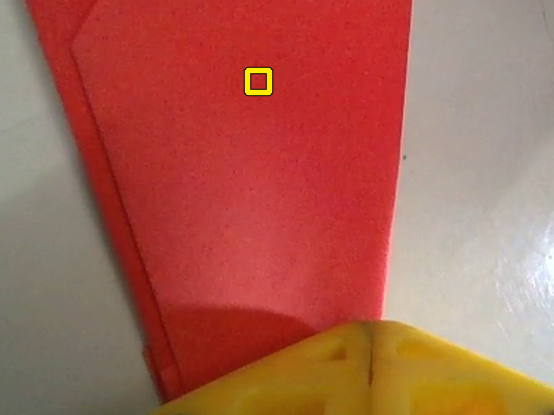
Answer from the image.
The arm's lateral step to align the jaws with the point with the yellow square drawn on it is 1.6 centimeters left.
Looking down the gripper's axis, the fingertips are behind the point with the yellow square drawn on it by 0.6 centimeters.
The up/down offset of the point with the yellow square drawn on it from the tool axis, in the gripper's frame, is 4.5 centimeters up.
